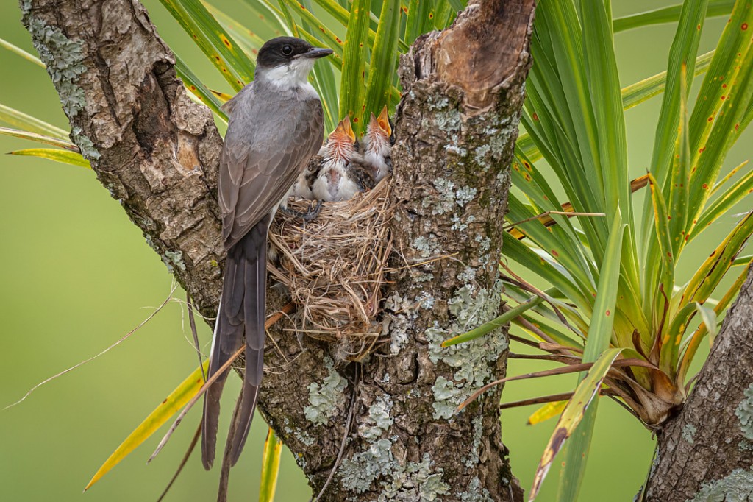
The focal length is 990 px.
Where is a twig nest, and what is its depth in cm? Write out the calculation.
Position in the image: (337, 269)
Edges: (337, 202), (337, 355)
Apparent size = 355 - 202 = 153 px
True size ≈ 9.4 cm
Distance from the camera = focal length · true size / apparent size = 990 · 9.4 / 153 = 60.8 cm
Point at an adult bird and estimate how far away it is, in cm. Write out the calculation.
Position in the image: (253, 206)
Edges: (208, 468), (286, 37)
Apparent size = √((286 - 208)² + (468 - 37)²) = 438 px
True size ≈ 28.3 cm
Distance from the camera = focal length · true size / apparent size = 990 · 28.3 / 438 = 64.0 cm
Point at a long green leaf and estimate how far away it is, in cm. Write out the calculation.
Position in the image: (591, 355)
Edges: (568, 500), (618, 211)
Apparent size = √((618 - 568)² + (500 - 211)²) = 293 px
True size ≈ 14.9 cm
Distance from the camera = focal length · true size / apparent size = 990 · 14.9 / 293 = 50.3 cm
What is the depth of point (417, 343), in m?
0.563
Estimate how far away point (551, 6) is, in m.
0.553
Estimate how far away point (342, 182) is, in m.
0.736
